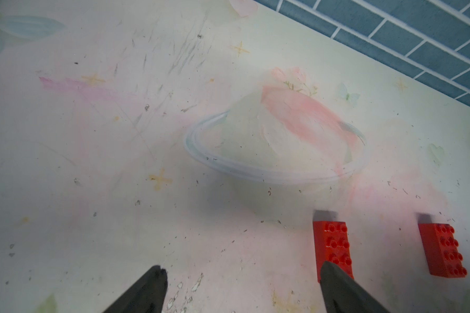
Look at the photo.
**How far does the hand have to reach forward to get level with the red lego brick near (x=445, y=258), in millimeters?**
roughly 91 millimeters

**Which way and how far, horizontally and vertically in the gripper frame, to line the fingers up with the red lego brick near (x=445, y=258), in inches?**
right by 10.3 inches, then down by 4.5 inches

